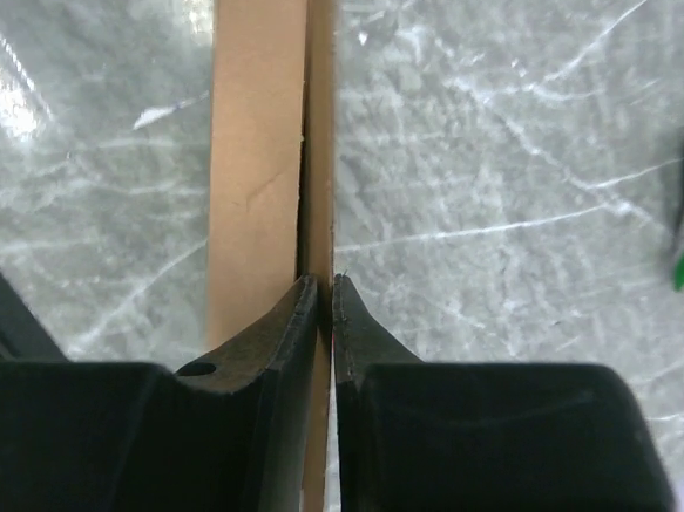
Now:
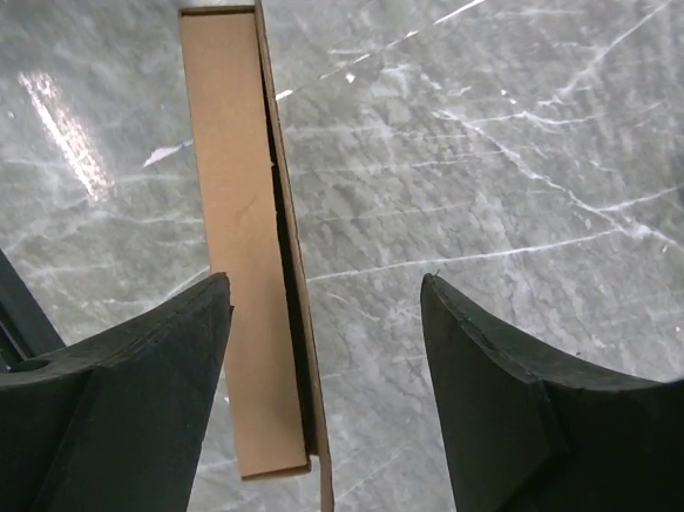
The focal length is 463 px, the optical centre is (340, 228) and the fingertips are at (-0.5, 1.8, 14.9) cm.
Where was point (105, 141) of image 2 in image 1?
[85, 97]
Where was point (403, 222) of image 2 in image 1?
[407, 195]
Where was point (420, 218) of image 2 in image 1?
[424, 192]
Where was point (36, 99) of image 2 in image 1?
out of view
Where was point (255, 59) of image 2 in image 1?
[302, 9]
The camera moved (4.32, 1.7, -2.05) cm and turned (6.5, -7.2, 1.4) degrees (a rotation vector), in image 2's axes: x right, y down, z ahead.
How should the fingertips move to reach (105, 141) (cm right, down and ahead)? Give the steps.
In image 1: (85, 97)
Lens distortion: small
Without the rotation = (85, 97) rotated by (-6.5, 7.2, -1.4) degrees = (159, 163)
Shift in x = 159 − 105 = 54 px
Pixels from centre = 159 − 340 = -181 px
Depth = (focal length × move right − pixels from centre × move ahead) ÷ shift = (463 × 4.32 − (-181) × (-2.05)) ÷ 54 = (2000.16 − 371.05) ÷ 54 = 1629.11 ÷ 54 = 30.2 cm
Right of the camera ≈ -15.5 cm
Down from the camera ≈ -5.7 cm
Offset = (right, down, depth) − fingertips = (-15.5, -5.7, 30.2) − (-0.5, 1.8, 14.9) = (-15.0, -7.5, 15.3) cm
Would closing now pinch that exact spot? no
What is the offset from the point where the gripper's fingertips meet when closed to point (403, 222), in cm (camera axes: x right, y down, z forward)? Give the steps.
In image 1: (407, 195)
Lens distortion: small
Without the rotation = (407, 195) rotated by (-6.5, 7.2, -1.4) degrees = (467, 245)
Shift in x = 467 − 403 = 64 px
Pixels from centre = 467 − 340 = 127 px
Depth = (focal length × move right − pixels from centre × move ahead) ÷ shift = (463 × 4.32 − 127 × (-2.05)) ÷ 64 = (2000.16 − (-260.35)) ÷ 64 = 2260.51 ÷ 64 = 35.3 cm
Right of the camera = (x − centre x) × depth ÷ focal length = (403 − 340) × 35.3 ÷ 463 = 4.8 cm
Down from the camera = (y − centre y) × depth ÷ focal length = (222 − 228) × 35.3 ÷ 463 = -0.5 cm
Offset = (right, down, depth) − fingertips = (4.8, -0.5, 35.3) − (-0.5, 1.8, 14.9) = (5.3, -2.3, 20.4) cm
Would closing now pinch that exact spot? no
